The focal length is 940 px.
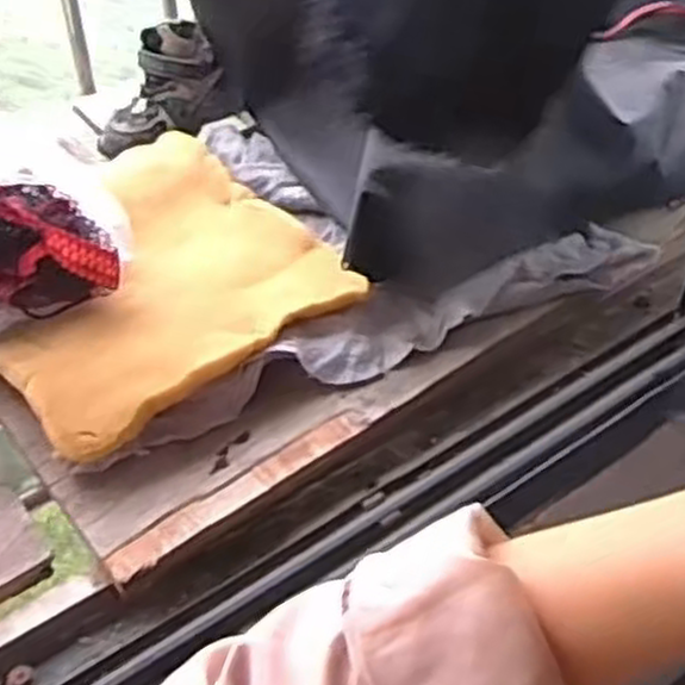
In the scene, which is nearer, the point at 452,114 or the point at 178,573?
the point at 452,114

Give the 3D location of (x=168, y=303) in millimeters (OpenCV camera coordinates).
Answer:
(-135, -30, 729)

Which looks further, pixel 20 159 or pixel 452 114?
pixel 20 159

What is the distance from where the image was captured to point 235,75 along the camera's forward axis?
987mm

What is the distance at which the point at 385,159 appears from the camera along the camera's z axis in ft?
2.33

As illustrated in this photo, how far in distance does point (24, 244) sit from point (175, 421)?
0.17 metres

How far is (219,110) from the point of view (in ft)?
3.37

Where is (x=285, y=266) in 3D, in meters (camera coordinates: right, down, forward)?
(-0.047, -0.062, 0.773)

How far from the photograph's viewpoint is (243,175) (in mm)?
865

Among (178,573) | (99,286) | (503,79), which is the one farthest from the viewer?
(99,286)

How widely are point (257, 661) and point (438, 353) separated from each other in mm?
467

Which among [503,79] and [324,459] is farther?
[324,459]

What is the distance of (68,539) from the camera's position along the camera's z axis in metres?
0.62

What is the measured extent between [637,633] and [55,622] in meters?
0.44

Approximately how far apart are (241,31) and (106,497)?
0.53 meters

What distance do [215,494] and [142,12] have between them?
66.5 cm

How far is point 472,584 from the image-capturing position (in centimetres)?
26.2

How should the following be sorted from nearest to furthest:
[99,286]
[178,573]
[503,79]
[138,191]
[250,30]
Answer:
[503,79], [178,573], [99,286], [138,191], [250,30]

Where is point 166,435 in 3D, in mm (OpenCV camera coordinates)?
(-128, 67, 678)

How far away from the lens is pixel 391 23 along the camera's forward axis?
37.2cm

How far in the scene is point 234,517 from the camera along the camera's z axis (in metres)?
0.64

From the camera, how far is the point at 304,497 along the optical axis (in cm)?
68.0

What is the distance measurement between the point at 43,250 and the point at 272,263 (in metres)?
0.18
